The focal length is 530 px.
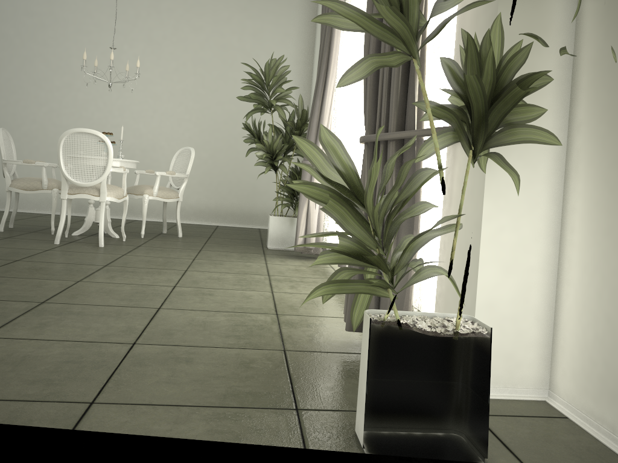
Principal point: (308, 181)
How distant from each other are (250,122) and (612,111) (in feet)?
22.2

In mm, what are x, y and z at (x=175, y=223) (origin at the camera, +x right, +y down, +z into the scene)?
(-1950, 627, 7806)

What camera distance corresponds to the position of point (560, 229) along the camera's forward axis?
6.36 feet

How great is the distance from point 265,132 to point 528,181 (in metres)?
4.31

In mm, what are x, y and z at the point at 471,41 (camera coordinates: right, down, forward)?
(490, -420, 1604)

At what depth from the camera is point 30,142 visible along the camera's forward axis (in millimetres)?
7822

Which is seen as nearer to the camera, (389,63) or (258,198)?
(389,63)

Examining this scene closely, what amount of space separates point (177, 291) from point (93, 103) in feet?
18.3

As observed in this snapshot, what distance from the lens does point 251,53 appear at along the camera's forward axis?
8.18 meters

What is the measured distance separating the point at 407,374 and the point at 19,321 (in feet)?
5.81

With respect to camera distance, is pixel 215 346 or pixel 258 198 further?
pixel 258 198

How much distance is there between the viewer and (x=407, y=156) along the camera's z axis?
2271 millimetres

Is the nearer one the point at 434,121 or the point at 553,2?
the point at 553,2

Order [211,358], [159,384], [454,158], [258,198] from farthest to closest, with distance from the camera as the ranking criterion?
[258,198], [454,158], [211,358], [159,384]

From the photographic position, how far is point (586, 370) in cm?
173

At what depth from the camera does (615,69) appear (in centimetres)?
171

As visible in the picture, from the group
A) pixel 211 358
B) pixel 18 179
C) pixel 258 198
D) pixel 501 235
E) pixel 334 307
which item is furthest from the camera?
pixel 258 198

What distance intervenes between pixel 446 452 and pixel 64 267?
3.07 m

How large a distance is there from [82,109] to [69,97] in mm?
258

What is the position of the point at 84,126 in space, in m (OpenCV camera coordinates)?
(-3.33, -0.81, 7.91)

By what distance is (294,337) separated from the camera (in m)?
2.44

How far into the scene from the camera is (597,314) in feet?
5.60

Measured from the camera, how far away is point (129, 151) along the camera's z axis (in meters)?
7.98
